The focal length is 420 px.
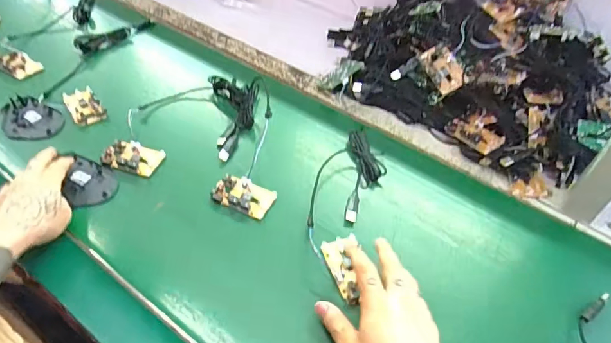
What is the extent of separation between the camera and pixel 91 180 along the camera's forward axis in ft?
1.803

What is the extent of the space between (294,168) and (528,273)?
0.320m

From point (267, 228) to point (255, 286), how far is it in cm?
7.0

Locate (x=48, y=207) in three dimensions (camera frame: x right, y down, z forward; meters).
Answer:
(-0.277, 0.039, 0.451)

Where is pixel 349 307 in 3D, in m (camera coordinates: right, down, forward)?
(0.047, 0.145, 0.446)

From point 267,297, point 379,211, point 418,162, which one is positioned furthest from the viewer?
point 418,162

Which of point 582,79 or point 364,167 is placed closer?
point 364,167

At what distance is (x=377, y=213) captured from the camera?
0.544m

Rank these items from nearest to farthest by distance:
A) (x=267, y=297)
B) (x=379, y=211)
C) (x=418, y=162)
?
(x=267, y=297) < (x=379, y=211) < (x=418, y=162)

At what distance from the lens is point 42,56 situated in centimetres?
76.0

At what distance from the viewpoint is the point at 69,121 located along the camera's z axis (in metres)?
0.633

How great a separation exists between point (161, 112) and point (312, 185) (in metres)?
0.279

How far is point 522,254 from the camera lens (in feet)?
1.665

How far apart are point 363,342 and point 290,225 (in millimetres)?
180

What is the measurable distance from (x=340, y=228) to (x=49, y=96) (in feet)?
1.701

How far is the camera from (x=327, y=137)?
2.196ft

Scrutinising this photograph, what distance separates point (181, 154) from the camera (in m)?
0.592

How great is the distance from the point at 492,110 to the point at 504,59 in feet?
0.262

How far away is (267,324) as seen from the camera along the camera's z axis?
48.3 cm

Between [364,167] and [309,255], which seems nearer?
[309,255]

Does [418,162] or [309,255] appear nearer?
[309,255]

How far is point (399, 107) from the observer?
2.234 ft

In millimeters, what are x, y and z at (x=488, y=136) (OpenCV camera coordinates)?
(273, -52, 623)
